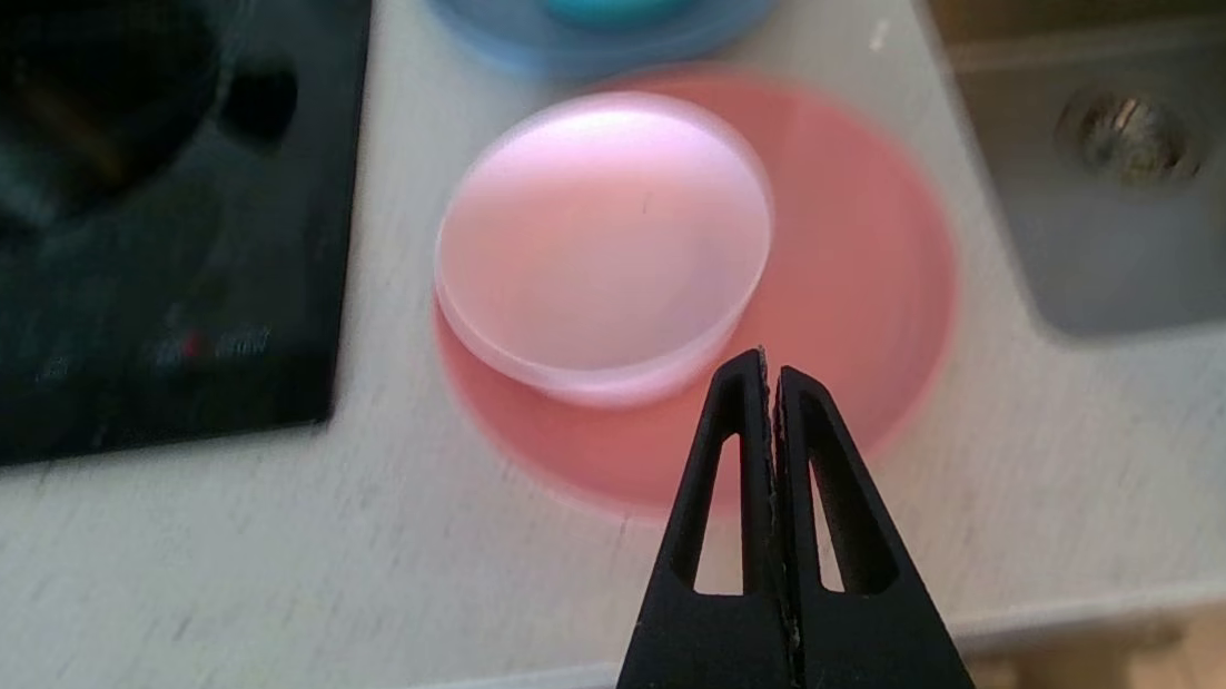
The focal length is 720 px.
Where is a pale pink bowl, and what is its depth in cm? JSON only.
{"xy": [602, 238], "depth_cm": 31.5}
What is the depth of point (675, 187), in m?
0.301
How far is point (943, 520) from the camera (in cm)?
27.6
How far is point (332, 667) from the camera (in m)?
0.269
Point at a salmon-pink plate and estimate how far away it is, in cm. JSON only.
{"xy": [858, 291], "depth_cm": 29.5}
